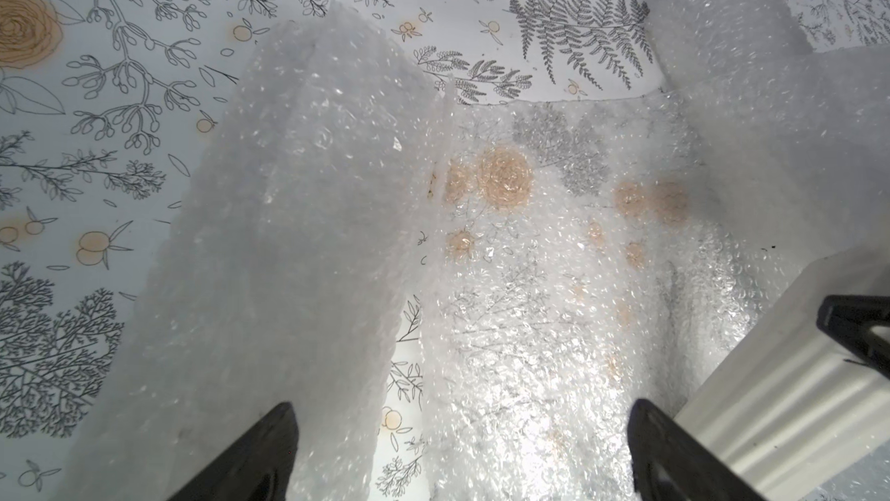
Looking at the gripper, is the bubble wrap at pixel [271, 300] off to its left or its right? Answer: left
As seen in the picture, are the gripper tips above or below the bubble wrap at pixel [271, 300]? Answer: below
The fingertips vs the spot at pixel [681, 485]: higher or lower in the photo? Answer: higher
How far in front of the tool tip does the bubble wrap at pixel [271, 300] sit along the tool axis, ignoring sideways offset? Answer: 2.5 centimeters
